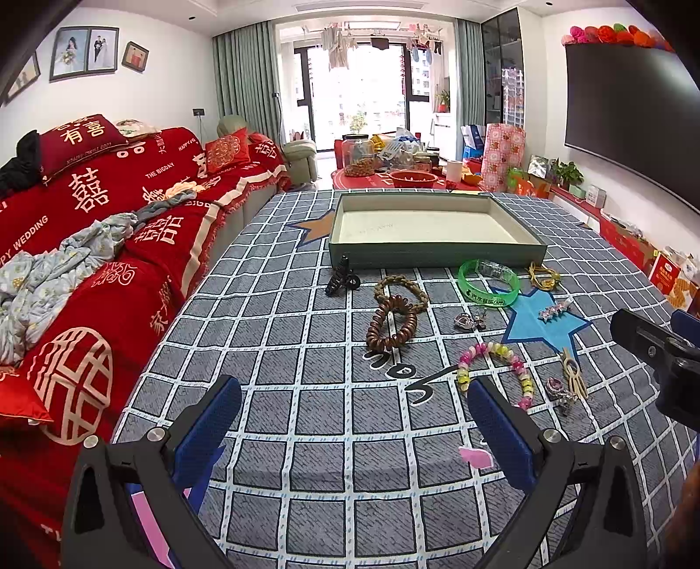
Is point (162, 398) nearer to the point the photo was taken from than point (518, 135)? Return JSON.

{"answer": true}

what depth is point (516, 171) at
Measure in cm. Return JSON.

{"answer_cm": 207.4}

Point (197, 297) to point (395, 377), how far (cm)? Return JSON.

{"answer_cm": 25.0}

